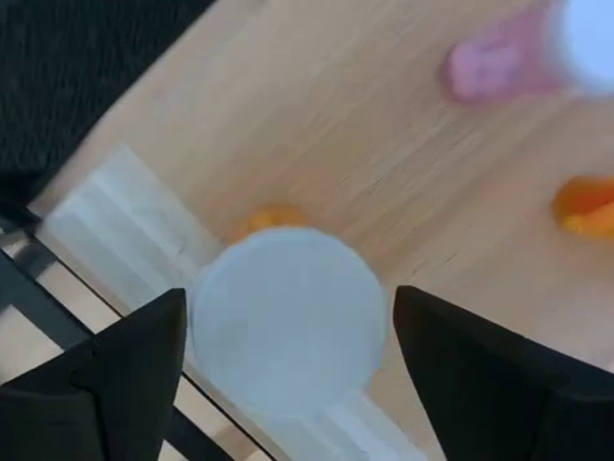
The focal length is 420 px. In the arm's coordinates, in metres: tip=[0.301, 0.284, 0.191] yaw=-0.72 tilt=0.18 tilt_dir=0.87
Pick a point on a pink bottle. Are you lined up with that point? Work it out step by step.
Pink bottle: at (573, 44)
Going straight down, the gripper lands at: (290, 306)
Gap right in the picture ≈ 0.056 m
Gap up in the picture ≈ 0.061 m
Picture right, in the arm's axes = (cos(yaw), sin(yaw)) = (cos(-0.72), sin(-0.72)) = (0.752, -0.659)
Picture up, in the arm's axes = (-sin(yaw), cos(yaw)) = (0.659, 0.752)
Move = gap right * picture right + gap up * picture up = 0.056 * (0.752, -0.659) + 0.061 * (0.659, 0.752) = (0.082, 0.009) m
Goal = tip + move = (0.301, 0.284) + (0.082, 0.009) = (0.383, 0.293) m
Distance to move = sqrt(0.082^2 + 0.009^2) = 0.082 m
Lined up (within 0.02 m)? 0.082 >= 0.02, so no
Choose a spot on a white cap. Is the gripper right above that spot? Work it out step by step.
White cap: at (289, 307)
Going straight down, the gripper lands at: (290, 306)
Gap right in the picture ≈ -0.003 m
Gap up in the picture ≈ 0.008 m
Picture right, in the arm's axes = (cos(yaw), sin(yaw)) = (cos(-0.72), sin(-0.72)) = (0.752, -0.659)
Picture up, in the arm's axes = (-sin(yaw), cos(yaw)) = (0.659, 0.752)
Move = gap right * picture right + gap up * picture up = -0.003 * (0.752, -0.659) + 0.008 * (0.659, 0.752) = (0.003, 0.008) m
Goal = tip + move = (0.301, 0.284) + (0.003, 0.008) = (0.304, 0.292) m
Distance to move = sqrt(0.003^2 + 0.008^2) = 0.009 m
Lined up (within 0.02 m)? 0.009 < 0.02, so yes
